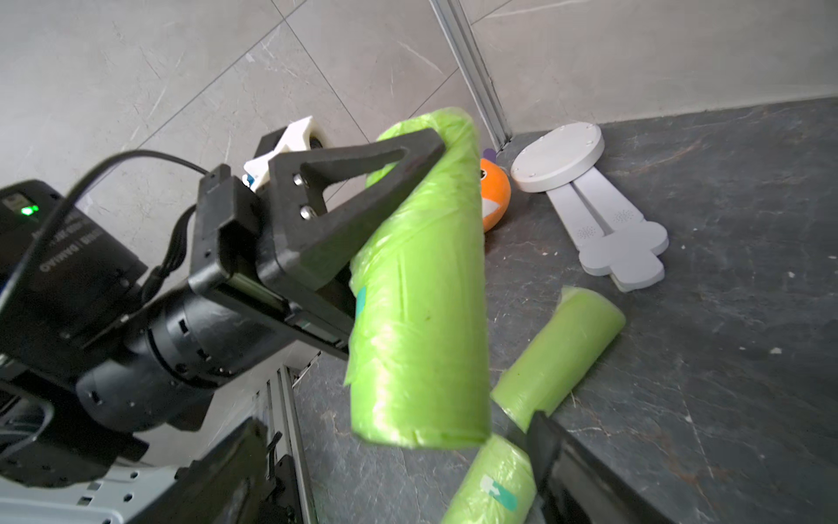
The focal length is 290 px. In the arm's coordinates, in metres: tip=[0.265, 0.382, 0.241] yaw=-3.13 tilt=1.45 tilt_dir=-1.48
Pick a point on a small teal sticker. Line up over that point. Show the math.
Small teal sticker: at (490, 486)
Spot straight below the gripper: (405, 429)
Gap right in the image ≈ -0.040 m, ignoring height (the point only appears right of the landing spot because of the viewpoint)
Gap up in the image ≈ 0.047 m, ignoring height (the point only appears below the landing spot because of the viewpoint)
Image right, in the arm's axes = (cos(yaw), sin(yaw)) = (cos(-3.13), sin(-3.13)) = (-1.000, -0.012)
Image up, in the arm's axes = (-sin(yaw), cos(yaw)) = (0.012, -1.000)
Move = gap right × image right + gap up × image up = -0.040 × (-1.000, -0.012) + 0.047 × (0.012, -1.000) = (0.041, -0.047) m
Target = tip + move = (0.265, 0.382) + (0.041, -0.047) = (0.306, 0.335) m
Length of the move = √(0.041² + (-0.047)²) = 0.062 m
Lined up already (within 0.02 m)? 0.062 ≥ 0.02, so no
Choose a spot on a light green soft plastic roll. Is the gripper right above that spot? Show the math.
Light green soft plastic roll: at (417, 372)
Spot straight below the gripper: (405, 429)
Gap right in the image ≈ 0.013 m
Gap up in the image ≈ 0.007 m
Image right, in the arm's axes = (cos(yaw), sin(yaw)) = (cos(-3.13), sin(-3.13)) = (-1.000, -0.012)
Image up, in the arm's axes = (-sin(yaw), cos(yaw)) = (0.012, -1.000)
Move = gap right × image right + gap up × image up = 0.013 × (-1.000, -0.012) + 0.007 × (0.012, -1.000) = (-0.013, -0.007) m
Target = tip + move = (0.265, 0.382) + (-0.013, -0.007) = (0.252, 0.375) m
Length of the move = √((-0.013)² + (-0.007)²) = 0.015 m
Lined up (within 0.02 m)? 0.015 < 0.02, so yes
